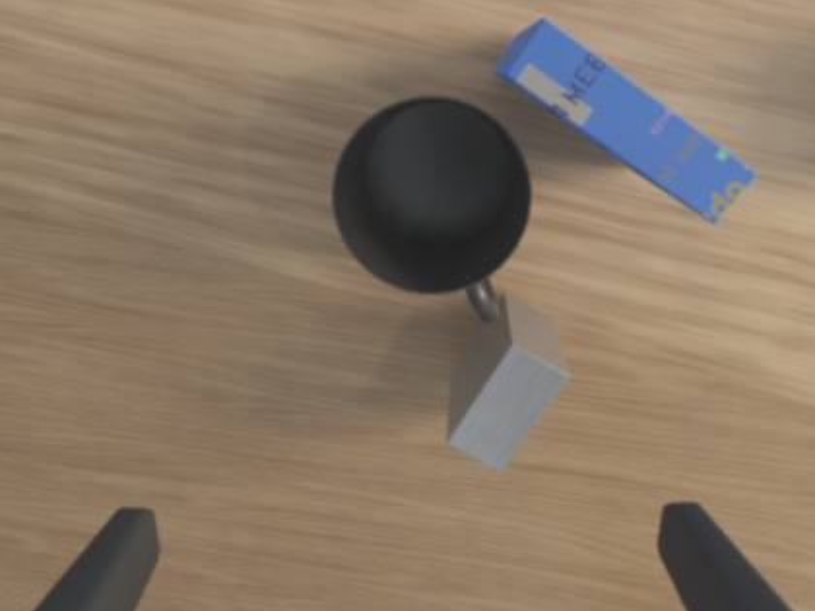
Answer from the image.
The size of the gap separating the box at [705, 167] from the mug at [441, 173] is 1.6 cm.
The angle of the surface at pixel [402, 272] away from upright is 3 degrees.
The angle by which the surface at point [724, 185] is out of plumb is 90 degrees.
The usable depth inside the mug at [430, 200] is 7.5 cm.
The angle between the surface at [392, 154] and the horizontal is 0 degrees.
